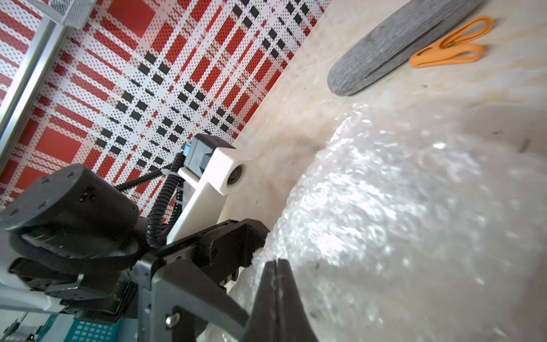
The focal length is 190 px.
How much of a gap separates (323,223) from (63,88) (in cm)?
65.5

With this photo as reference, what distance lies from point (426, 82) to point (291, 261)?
20.7cm

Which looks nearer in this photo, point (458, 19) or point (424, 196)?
point (424, 196)

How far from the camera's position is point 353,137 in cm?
9.9

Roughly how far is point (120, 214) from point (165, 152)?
46.4cm

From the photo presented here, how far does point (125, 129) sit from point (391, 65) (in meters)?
0.619

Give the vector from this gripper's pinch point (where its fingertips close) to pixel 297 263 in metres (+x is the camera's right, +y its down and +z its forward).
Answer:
(0.011, -0.004, 0.005)

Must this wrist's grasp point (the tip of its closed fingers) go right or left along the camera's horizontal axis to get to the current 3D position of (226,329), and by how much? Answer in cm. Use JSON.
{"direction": "left", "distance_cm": 2.8}

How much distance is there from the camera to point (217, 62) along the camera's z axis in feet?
1.753

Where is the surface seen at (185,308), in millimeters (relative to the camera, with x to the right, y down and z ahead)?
(-52, 76, 111)

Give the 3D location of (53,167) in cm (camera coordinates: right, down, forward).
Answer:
(-57.8, -0.1, 49.7)

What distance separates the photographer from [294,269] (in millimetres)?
100

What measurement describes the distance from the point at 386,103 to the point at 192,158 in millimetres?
210

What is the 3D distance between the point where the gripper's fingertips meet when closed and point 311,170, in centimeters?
5.9

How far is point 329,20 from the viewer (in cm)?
45.5

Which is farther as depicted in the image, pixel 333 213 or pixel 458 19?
pixel 458 19

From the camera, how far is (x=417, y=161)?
7.4cm

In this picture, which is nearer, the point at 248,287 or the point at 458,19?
the point at 248,287

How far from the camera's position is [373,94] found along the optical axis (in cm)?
23.5

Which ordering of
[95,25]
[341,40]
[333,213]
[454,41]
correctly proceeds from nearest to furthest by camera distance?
1. [333,213]
2. [454,41]
3. [341,40]
4. [95,25]

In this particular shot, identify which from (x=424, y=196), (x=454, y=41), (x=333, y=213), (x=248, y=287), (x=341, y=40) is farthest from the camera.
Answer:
(x=341, y=40)

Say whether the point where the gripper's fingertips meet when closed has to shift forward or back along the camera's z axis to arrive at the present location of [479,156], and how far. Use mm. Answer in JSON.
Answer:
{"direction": "back", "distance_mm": 28}

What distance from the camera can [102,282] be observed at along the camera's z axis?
0.197m

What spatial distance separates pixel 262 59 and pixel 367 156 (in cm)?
57.3

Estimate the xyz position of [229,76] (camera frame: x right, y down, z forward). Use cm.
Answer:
(-13.2, -24.8, 56.0)

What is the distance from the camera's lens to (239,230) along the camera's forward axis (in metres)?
0.193

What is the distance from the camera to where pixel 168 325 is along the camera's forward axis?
0.374ft
